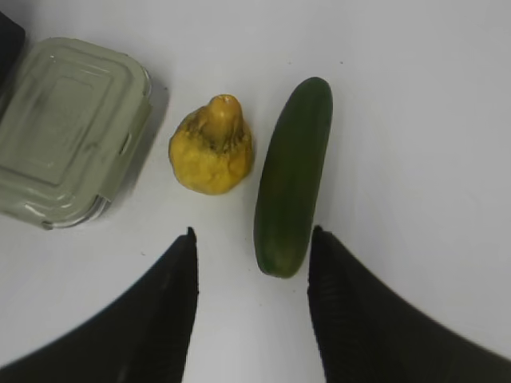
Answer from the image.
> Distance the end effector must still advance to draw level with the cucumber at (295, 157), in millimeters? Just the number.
192
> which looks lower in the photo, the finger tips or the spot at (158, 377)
the spot at (158, 377)
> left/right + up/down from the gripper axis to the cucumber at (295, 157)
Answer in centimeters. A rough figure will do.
right: 4; down: 4
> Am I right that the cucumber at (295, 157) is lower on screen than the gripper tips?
no
